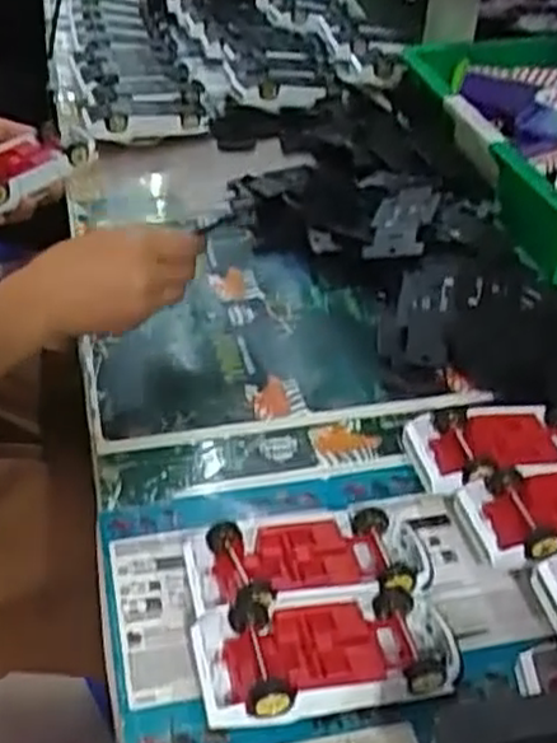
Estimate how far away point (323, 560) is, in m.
0.471
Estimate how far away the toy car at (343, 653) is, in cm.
44.3
